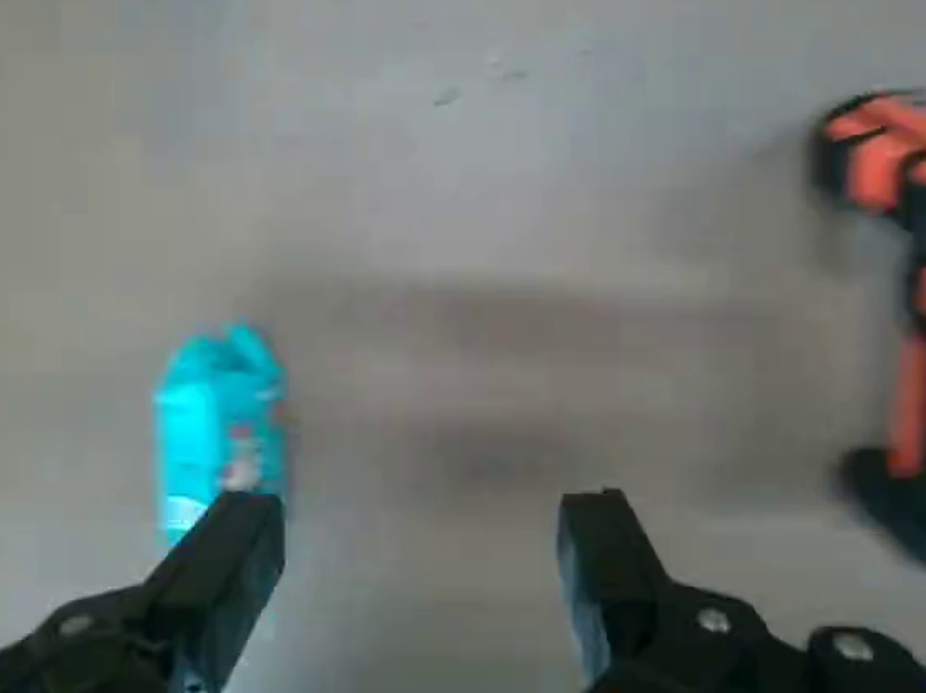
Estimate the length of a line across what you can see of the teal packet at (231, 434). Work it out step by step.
Physical size: about 5.8 cm
Edge pixels: (157, 436), (284, 433)
Size in the image = sqrt((284 - 157)^2 + (436 - 433)^2) = 127 px
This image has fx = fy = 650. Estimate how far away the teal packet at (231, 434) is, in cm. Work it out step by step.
Depth = focal length * physical size / size in the image = 650 * 5.8 / 127 = 29.7 cm
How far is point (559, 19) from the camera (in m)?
0.285
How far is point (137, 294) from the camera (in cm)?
30.9
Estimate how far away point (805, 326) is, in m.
0.304
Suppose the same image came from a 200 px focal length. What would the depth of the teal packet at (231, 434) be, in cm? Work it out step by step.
Depth = focal length * physical size / size in the image = 200 * 5.8 / 127 = 9.1 cm
